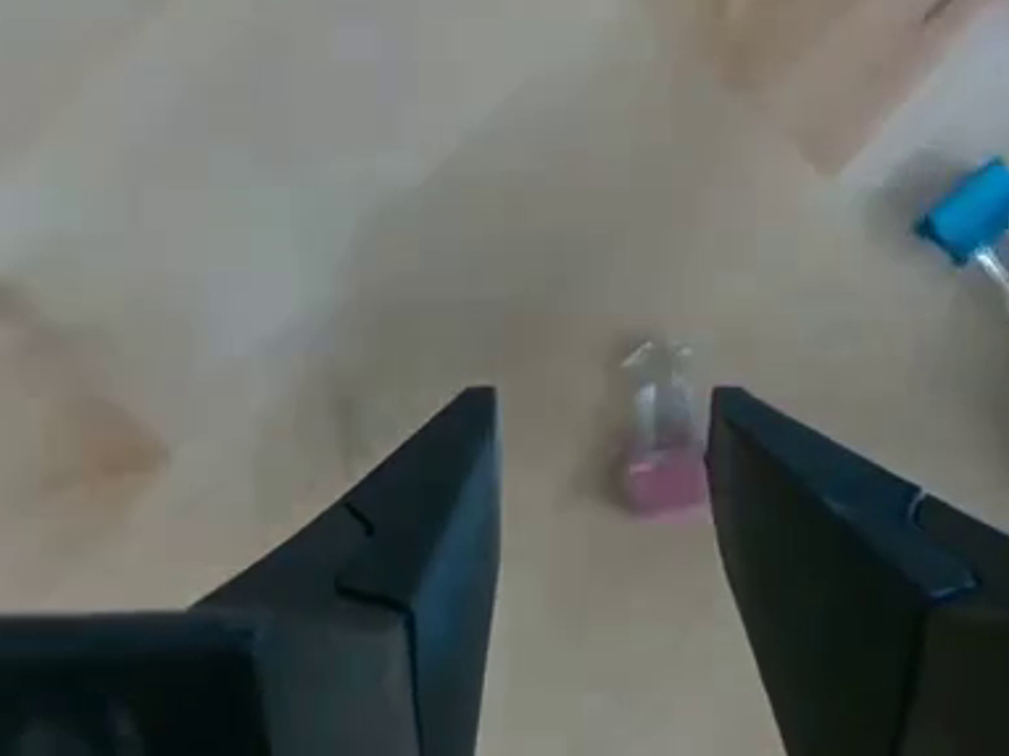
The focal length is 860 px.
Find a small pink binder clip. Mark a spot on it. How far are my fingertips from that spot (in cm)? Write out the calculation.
Where the fingertips would meet: at (624, 426), depth ≈ 10.9 cm
Small pink binder clip: at (662, 464), depth ≈ 12.6 cm
Forward = object depth - fingertip depth = 12.6 - 10.9 = 1.7 cm
Right of the fingertips ≈ 0.7 cm
Down from the fingertips ≈ 0.9 cm
Total distance = √(forward² + right² + down²) = √(1.7² + 0.7² + 0.9²) = 2.0 cm
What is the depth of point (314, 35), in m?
0.12
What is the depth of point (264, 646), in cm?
3.4
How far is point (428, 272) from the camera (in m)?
0.12
